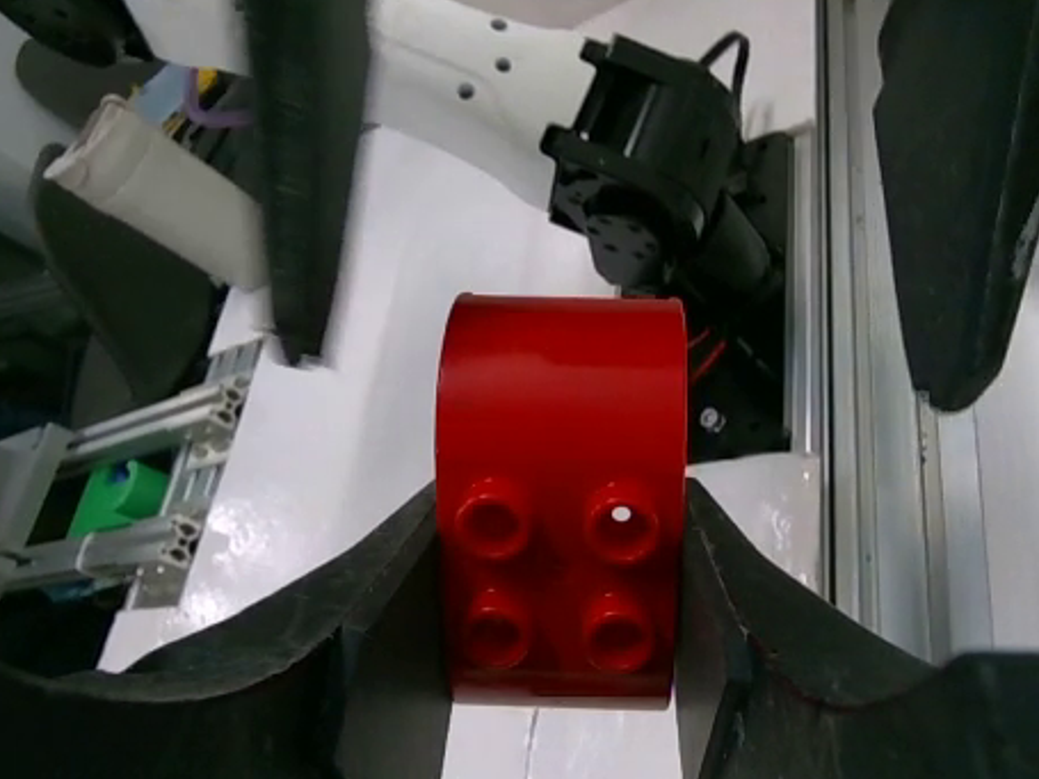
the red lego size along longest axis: 5.4 cm
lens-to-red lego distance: 11.4 cm
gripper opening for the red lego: 3.2 cm
